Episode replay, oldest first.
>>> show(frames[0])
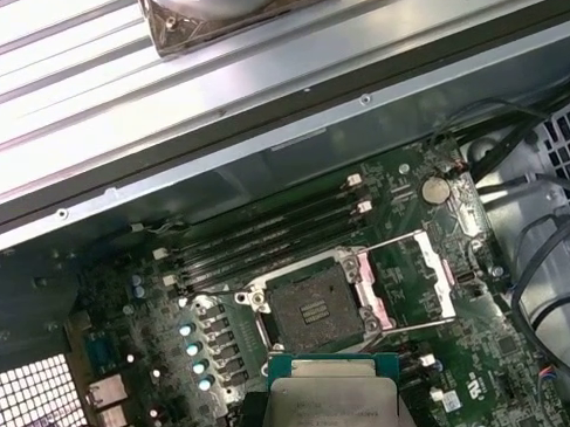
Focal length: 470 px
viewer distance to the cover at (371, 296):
0.323 m
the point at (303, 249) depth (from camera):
0.338 m
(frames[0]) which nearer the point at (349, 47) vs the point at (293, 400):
the point at (293, 400)
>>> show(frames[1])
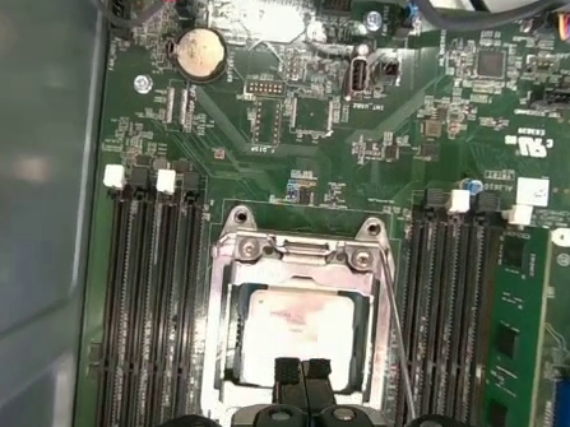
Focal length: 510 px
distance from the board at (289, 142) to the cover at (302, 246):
0.044 m
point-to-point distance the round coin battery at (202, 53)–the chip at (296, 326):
0.117 m
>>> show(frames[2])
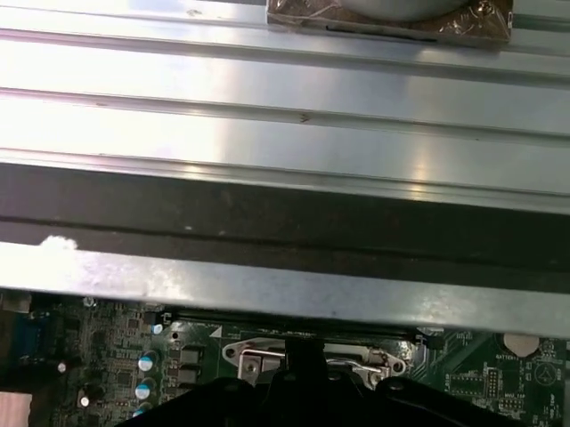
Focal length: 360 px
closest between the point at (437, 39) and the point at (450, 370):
the point at (450, 370)
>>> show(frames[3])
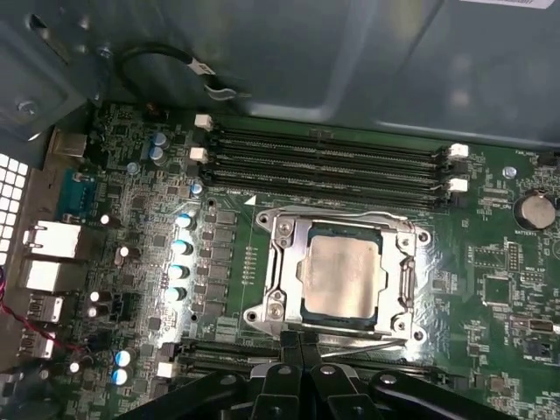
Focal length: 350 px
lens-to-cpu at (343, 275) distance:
0.191 m
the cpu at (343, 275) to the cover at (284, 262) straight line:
0.033 m
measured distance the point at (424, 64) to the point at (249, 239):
0.124 m
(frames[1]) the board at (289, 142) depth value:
0.212 m
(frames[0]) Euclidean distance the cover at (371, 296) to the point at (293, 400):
0.180 m
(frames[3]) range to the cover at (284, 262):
0.194 m
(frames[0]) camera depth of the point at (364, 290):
0.324 m
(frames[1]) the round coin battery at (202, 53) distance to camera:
0.203 m
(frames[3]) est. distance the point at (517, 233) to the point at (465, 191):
0.048 m
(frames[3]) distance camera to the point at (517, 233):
0.205 m
